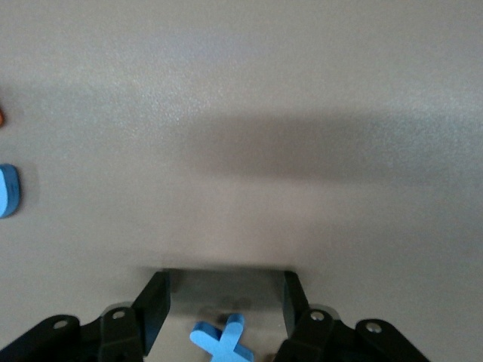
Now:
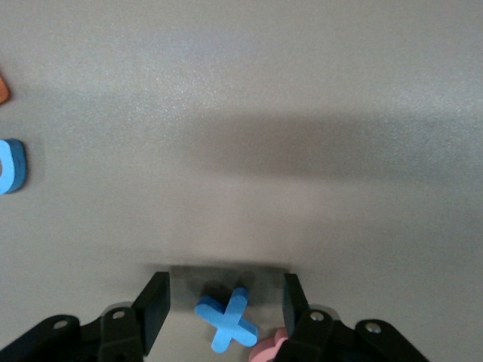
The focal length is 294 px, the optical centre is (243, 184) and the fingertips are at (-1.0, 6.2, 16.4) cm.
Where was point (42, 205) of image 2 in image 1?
[38, 222]
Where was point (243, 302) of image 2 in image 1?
[239, 329]
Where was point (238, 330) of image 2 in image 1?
[233, 356]
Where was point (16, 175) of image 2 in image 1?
[9, 201]
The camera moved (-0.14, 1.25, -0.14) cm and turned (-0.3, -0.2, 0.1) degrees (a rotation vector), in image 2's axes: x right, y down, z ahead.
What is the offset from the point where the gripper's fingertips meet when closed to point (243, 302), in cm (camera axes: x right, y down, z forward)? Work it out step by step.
Same point in image 1: (239, 329)
Lens distortion: small
Without the rotation = (239, 329) rotated by (0.3, 0.2, -0.1) degrees = (240, 327)
Disparity in y = 327 - 302 = 25 px
Pixels from centre = 327 - 184 = 143 px
Depth = (focal length * move down - pixels from centre * move ahead) / disparity = (294 * 1.25 - 143 * (-0.14)) / 25 = (367.5 - (-20.02)) / 25 = 387.52 / 25 = 15.5 cm
Right of the camera = (x - centre x) * depth / focal length = (243 - 243) * 15.5 / 294 = 0.0 cm
Down from the camera = (y - centre y) * depth / focal length = (302 - 184) * 15.5 / 294 = 6.2 cm
Offset = (right, down, depth) - fingertips = (0.0, 6.2, 15.5) - (-1.0, 6.2, 16.4) = (1.0, 0.0, -0.9) cm
Between the fingers? yes
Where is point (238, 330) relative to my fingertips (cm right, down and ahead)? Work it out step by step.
Same point in image 1: (233, 356)
Lens distortion: small
Without the rotation = (233, 356) rotated by (0.3, 0.2, -0.1) degrees = (234, 354)
Disparity in y = 354 - 330 = 24 px
Pixels from centre = 354 - 184 = 170 px
Depth = (focal length * move down - pixels from centre * move ahead) / disparity = (294 * 1.25 - 170 * (-0.14)) / 24 = (367.5 - (-23.8)) / 24 = 391.3 / 24 = 16.3 cm
Right of the camera = (x - centre x) * depth / focal length = (238 - 243) * 16.3 / 294 = -0.3 cm
Down from the camera = (y - centre y) * depth / focal length = (330 - 184) * 16.3 / 294 = 8.1 cm
Offset = (right, down, depth) - fingertips = (-0.3, 8.1, 16.3) - (-1.0, 6.2, 16.4) = (0.7, 1.9, -0.1) cm
Between the fingers? no
